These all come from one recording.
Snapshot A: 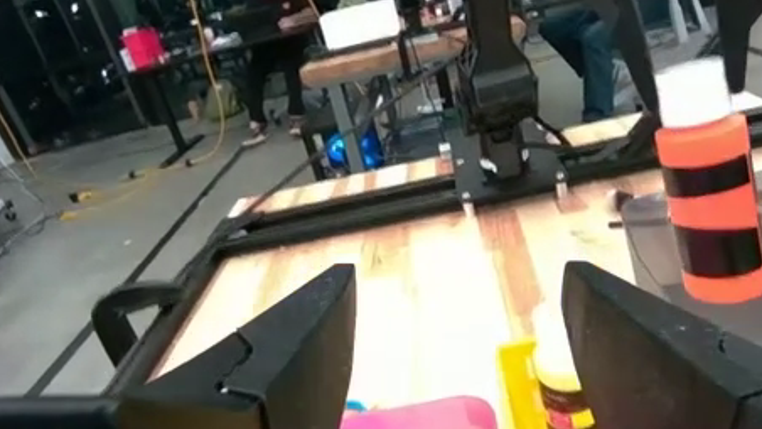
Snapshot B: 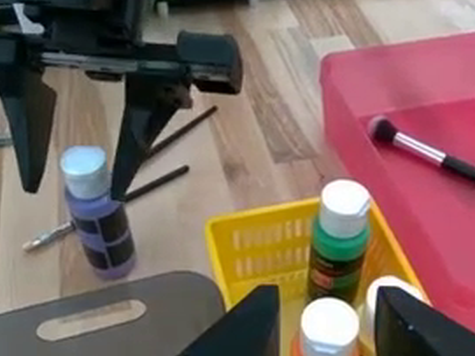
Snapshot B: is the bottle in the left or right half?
Left

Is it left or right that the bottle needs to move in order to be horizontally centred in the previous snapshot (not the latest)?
Left

